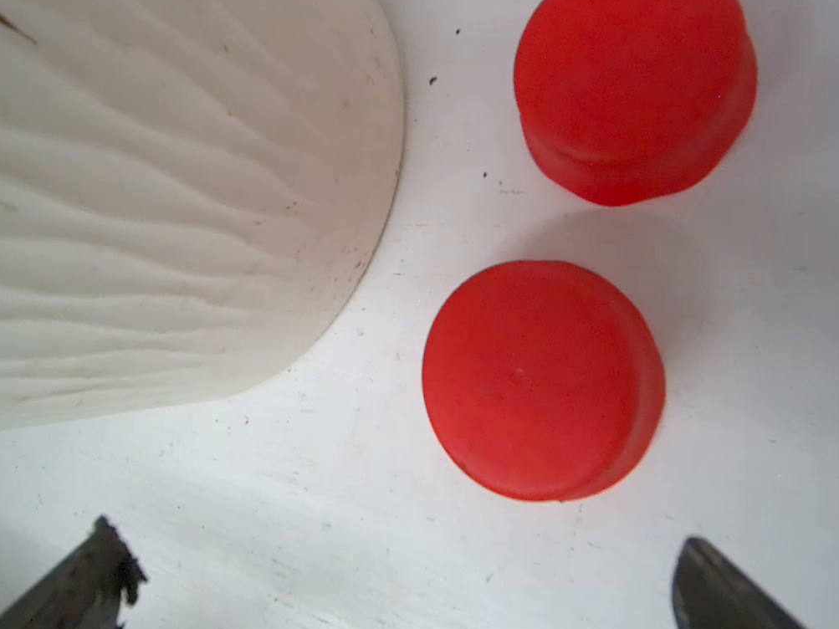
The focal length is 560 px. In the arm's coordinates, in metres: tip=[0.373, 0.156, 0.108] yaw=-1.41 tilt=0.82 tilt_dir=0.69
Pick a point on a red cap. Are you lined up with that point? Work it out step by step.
Red cap: at (539, 372)
Going straight down, the gripper lands at: (520, 498)
Gap right in the picture: about 0.007 m
Gap up in the picture: about 0.033 m
Picture right, in the arm's axes = (cos(yaw), sin(yaw)) = (cos(-1.41), sin(-1.41)) = (0.160, -0.987)
Picture up, in the arm's axes = (-sin(yaw), cos(yaw)) = (0.987, 0.160)
Move = gap right * picture right + gap up * picture up = 0.007 * (0.160, -0.987) + 0.033 * (0.987, 0.160) = (0.034, -0.002) m
Target = tip + move = (0.373, 0.156) + (0.034, -0.002) = (0.407, 0.154) m
Length of the move = sqrt(0.034^2 + (-0.002)^2) = 0.034 m
Lined up (within 0.02 m)? 0.034 >= 0.02, so no
